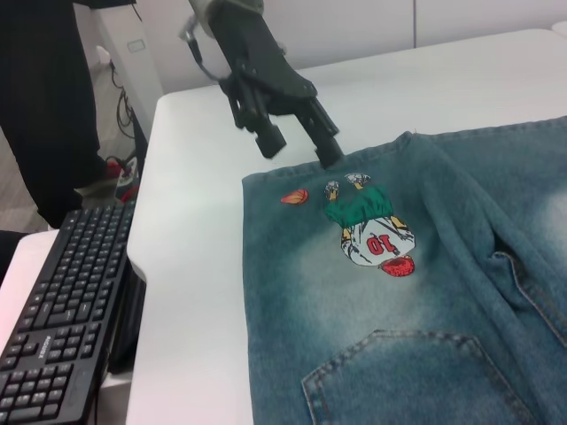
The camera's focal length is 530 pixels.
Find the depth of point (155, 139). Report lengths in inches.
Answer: 26.6in
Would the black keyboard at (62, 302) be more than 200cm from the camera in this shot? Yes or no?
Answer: no
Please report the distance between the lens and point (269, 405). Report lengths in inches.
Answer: 13.0in
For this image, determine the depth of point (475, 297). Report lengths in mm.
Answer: 384mm
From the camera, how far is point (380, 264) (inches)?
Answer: 16.8in
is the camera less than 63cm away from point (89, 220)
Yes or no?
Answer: no
